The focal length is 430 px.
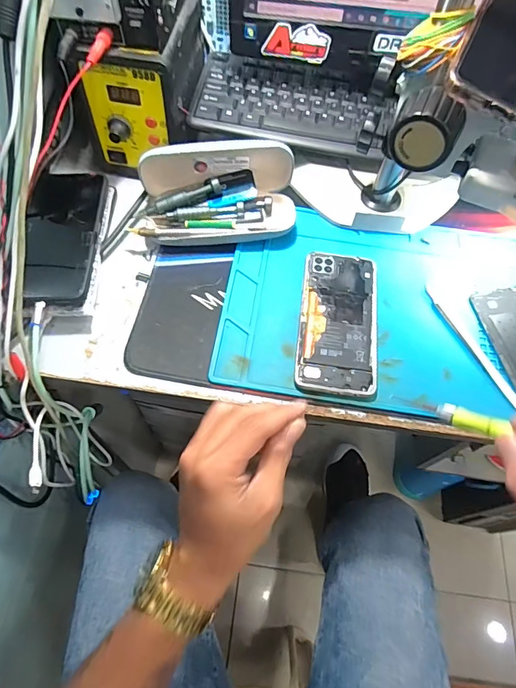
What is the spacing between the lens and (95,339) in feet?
1.345

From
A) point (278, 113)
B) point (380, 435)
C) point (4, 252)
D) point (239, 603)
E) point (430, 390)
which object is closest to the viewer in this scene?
point (4, 252)

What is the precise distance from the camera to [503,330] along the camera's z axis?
1.407 feet

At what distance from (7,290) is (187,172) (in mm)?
223

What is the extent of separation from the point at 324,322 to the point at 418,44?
0.233 metres

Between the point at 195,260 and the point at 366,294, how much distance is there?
184 millimetres

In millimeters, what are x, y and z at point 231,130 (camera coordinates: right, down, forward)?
(-30, -241, 482)

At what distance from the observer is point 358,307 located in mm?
427

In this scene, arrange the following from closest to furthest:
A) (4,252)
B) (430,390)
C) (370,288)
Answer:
(4,252)
(430,390)
(370,288)

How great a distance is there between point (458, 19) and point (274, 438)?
33.5 centimetres

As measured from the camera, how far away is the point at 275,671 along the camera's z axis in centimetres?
87.8

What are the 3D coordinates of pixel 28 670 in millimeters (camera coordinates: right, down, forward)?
(-305, 434, 568)

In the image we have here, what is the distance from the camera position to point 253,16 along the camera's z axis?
445mm

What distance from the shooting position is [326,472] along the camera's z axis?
1.039 m

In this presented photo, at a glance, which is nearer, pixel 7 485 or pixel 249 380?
pixel 249 380

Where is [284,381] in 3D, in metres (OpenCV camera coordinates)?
(0.025, 0.034, 0.393)

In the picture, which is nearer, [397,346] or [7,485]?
[397,346]

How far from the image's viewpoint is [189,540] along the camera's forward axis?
298mm

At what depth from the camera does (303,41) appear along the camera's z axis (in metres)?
0.456

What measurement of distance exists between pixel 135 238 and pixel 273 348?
0.200 metres

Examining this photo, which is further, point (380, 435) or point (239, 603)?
point (380, 435)

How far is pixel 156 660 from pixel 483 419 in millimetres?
271

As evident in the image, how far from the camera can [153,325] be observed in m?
0.419
